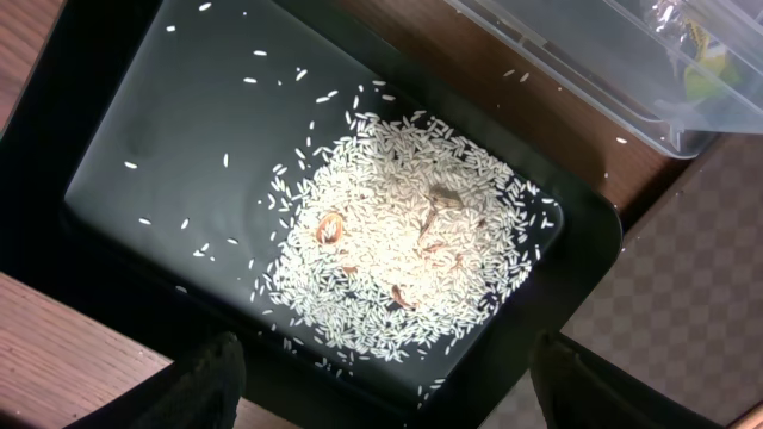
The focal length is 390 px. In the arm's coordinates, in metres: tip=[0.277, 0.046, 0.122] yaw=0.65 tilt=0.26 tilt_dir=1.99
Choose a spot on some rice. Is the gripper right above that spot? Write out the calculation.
Rice: pixel (405, 238)
Spot straight below the gripper: (368, 230)
Offset right in the picture ~ 0.021 m
Offset up in the picture ~ -0.004 m
Picture right, in the arm's axes = (cos(yaw), sin(yaw)) = (cos(0.65), sin(0.65)) = (0.796, 0.605)
Picture up, in the arm's axes = (-sin(yaw), cos(yaw)) = (-0.605, 0.796)
Move = offset right * picture right + offset up * picture up = 0.021 * (0.796, 0.605) + (-0.004) * (-0.605, 0.796) = (0.019, 0.010) m
New position = tip + move = (0.277, 0.046) + (0.019, 0.010) = (0.296, 0.056) m
Length of the move = sqrt(0.019**2 + 0.010**2) = 0.021 m
Lined up (within 0.02 m)? 0.021 >= 0.02, so no
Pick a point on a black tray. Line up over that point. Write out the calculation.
Black tray: pixel (156, 131)
Spot straight below the gripper: (368, 230)
Offset right in the picture ~ -0.114 m
Offset up in the picture ~ 0.054 m
Picture right, in the arm's axes = (cos(yaw), sin(yaw)) = (cos(0.65), sin(0.65)) = (0.796, 0.605)
Picture up, in the arm's axes = (-sin(yaw), cos(yaw)) = (-0.605, 0.796)
Move = offset right * picture right + offset up * picture up = -0.114 * (0.796, 0.605) + 0.054 * (-0.605, 0.796) = (-0.123, -0.026) m
New position = tip + move = (0.277, 0.046) + (-0.123, -0.026) = (0.154, 0.020) m
Length of the move = sqrt((-0.123)**2 + (-0.026)**2) = 0.126 m
Lined up already (within 0.02 m)? 0.126 >= 0.02, so no
